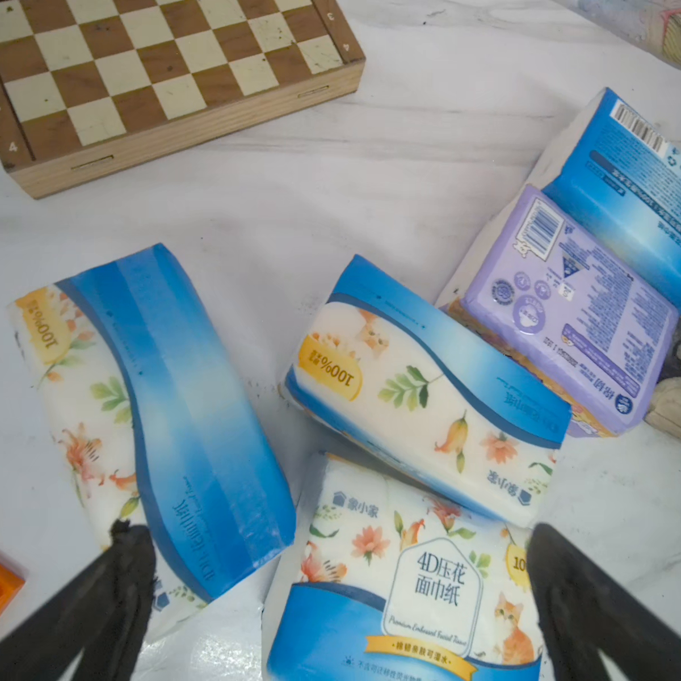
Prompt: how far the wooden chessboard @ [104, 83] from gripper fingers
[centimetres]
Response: 27.8cm.

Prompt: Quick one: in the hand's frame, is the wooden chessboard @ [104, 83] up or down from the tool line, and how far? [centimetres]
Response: 10.9cm up.

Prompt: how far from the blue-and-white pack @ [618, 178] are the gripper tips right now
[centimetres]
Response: 27.9cm.

